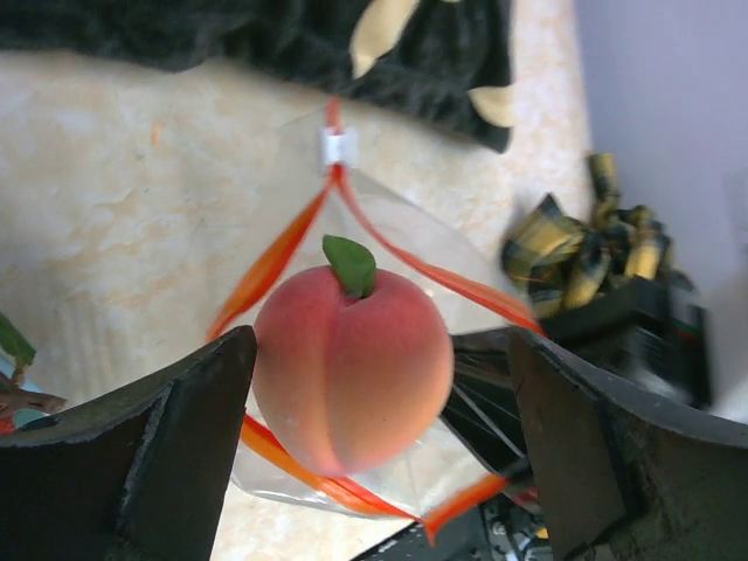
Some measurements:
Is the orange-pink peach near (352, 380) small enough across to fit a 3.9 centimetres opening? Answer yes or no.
No.

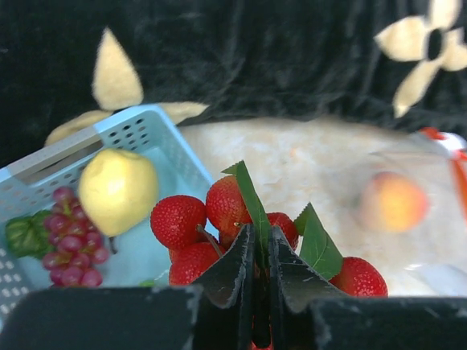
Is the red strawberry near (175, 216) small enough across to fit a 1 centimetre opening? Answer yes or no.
No.

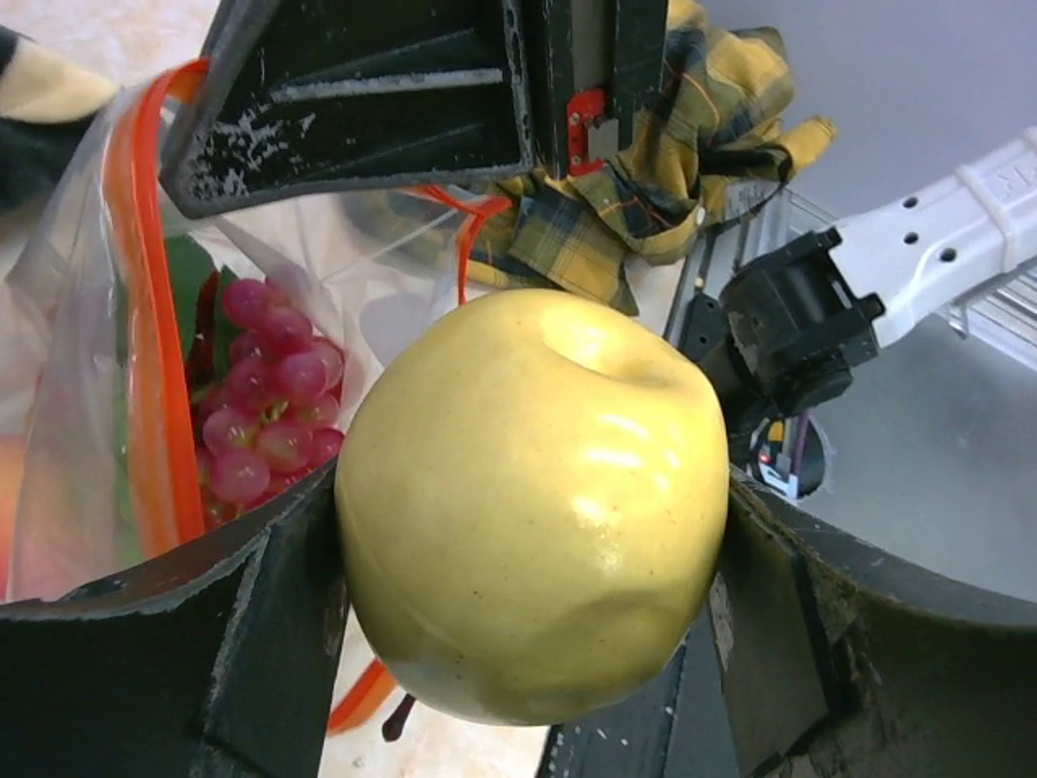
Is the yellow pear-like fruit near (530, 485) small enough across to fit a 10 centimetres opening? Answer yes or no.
Yes.

